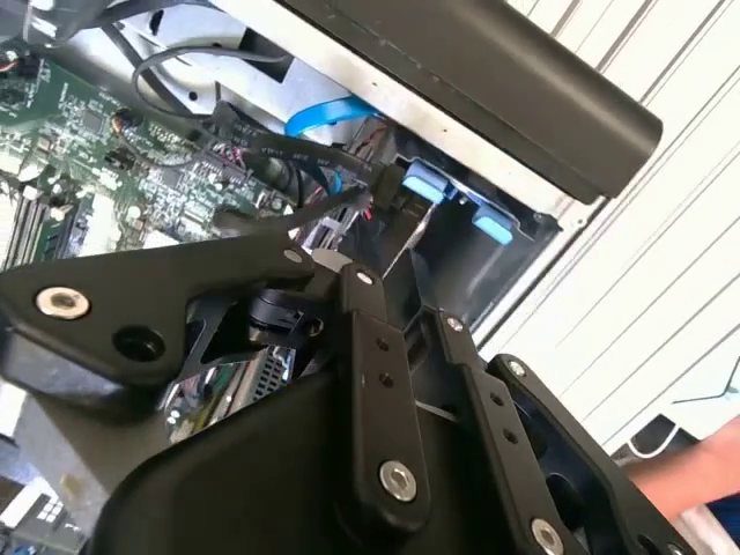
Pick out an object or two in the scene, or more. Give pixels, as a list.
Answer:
- black wire connector [387, 186]

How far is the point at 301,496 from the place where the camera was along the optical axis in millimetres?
64

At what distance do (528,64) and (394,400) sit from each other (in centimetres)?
12.3

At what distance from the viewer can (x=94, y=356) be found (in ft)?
0.21

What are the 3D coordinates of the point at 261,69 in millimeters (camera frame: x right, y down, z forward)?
(-50, -96, 213)

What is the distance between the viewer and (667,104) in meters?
0.30

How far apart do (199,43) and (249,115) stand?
9.6 cm

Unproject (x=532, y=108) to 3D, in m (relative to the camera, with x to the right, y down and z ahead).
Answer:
(0.055, -0.056, 0.152)

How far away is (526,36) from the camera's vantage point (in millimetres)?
148

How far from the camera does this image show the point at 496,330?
0.650ft

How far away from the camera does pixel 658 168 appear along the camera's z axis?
0.32 m

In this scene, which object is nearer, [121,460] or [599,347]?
[121,460]

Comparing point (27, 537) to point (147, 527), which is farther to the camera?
point (27, 537)

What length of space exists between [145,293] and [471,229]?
0.20 metres

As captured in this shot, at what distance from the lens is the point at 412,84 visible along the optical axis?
14.9 centimetres

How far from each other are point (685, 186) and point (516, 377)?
0.30m

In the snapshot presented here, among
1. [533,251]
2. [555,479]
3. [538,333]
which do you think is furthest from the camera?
[538,333]

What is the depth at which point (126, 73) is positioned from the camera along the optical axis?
0.981 feet
